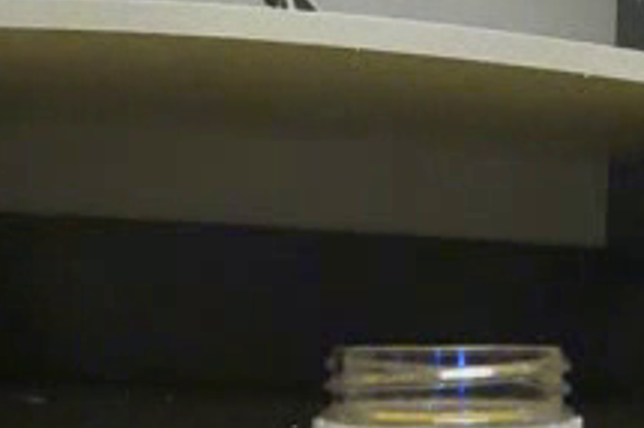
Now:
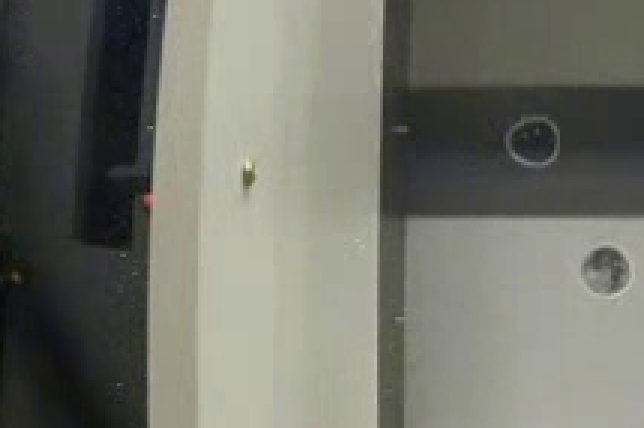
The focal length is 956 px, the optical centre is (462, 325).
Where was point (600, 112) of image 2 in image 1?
out of view
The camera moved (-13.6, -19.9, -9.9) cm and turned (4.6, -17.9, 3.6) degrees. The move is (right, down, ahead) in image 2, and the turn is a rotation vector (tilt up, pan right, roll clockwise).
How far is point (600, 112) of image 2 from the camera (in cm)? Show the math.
Match in image 1: out of view, so can't triangulate
Estimated depth ≈ 71.7 cm
